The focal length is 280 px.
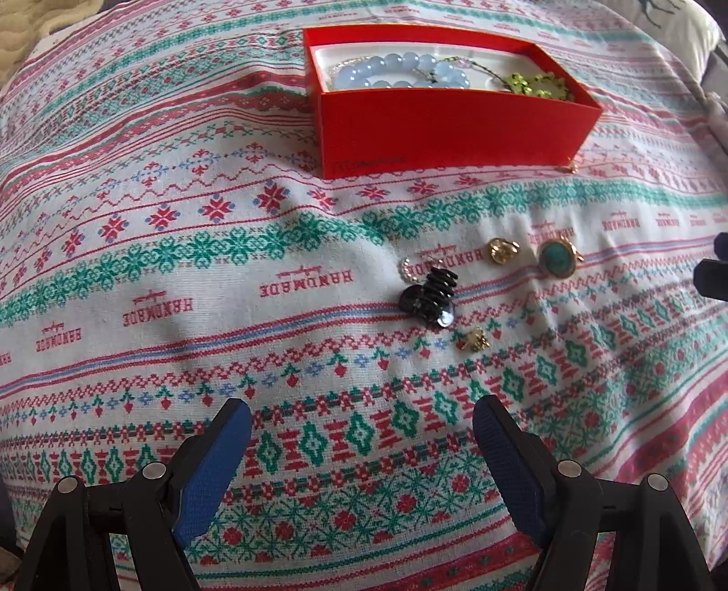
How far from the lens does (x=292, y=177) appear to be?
0.536 feet

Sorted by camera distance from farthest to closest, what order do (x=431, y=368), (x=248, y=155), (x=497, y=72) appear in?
(x=497, y=72)
(x=248, y=155)
(x=431, y=368)

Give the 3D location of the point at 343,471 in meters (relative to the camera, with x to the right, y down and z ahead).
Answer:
(-0.008, 0.063, 0.115)

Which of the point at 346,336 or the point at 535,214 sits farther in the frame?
the point at 535,214

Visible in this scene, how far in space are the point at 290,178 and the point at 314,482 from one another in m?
0.14

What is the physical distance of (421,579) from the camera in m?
0.10

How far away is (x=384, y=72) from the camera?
0.544 feet

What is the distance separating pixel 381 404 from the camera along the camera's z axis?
12.8cm

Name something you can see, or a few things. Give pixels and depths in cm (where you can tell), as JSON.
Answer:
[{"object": "red box", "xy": [450, 132], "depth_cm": 16.1}, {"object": "pearl ring", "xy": [407, 270]}, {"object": "turquoise gold ring", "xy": [557, 257]}, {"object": "small gold earring", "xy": [473, 340], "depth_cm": 14.5}, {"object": "green chain", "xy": [538, 84]}, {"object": "blue bead bracelet", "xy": [401, 73]}]

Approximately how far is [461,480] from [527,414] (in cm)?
4.2

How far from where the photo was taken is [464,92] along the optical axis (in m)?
0.14

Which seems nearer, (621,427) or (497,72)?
(621,427)

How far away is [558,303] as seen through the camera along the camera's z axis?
0.500ft

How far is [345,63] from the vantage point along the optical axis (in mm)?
170

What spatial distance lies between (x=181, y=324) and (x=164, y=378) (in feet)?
0.08

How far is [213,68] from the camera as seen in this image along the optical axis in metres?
0.20

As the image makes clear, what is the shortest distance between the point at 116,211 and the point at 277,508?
0.551 feet

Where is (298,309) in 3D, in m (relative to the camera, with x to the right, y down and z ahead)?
(-0.028, 0.002, 0.141)
